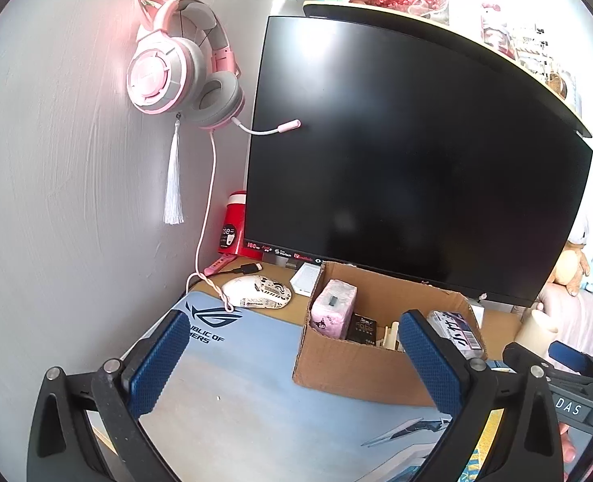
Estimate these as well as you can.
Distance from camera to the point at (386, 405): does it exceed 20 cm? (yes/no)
Yes.
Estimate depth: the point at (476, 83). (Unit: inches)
8.4 in.
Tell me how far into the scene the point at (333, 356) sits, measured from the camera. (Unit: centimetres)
22.9 cm.
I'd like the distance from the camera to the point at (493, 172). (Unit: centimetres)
26.3 cm.
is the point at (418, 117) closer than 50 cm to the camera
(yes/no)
Yes.
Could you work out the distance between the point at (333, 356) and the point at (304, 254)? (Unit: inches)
7.3 in.
